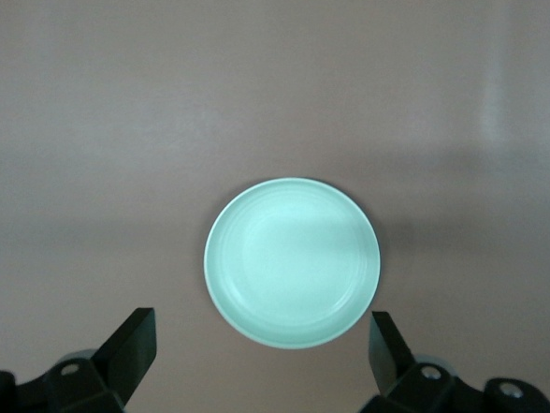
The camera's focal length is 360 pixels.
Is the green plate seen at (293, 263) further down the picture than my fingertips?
No.
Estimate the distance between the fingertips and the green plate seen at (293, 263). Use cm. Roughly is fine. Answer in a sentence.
From the fingertips, the distance to the green plate comes to 27 cm.
